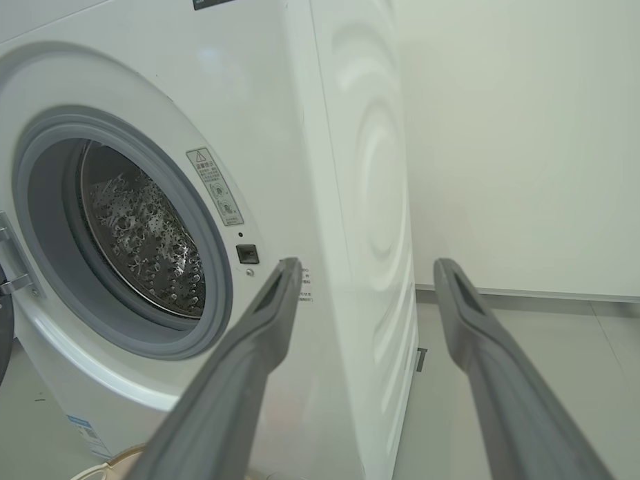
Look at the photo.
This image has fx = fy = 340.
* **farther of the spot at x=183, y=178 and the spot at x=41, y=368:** The spot at x=41, y=368
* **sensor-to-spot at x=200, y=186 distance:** 0.366 m
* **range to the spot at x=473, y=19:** 0.755 m
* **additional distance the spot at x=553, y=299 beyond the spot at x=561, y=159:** 0.222 m
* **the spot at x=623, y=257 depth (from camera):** 0.794 m
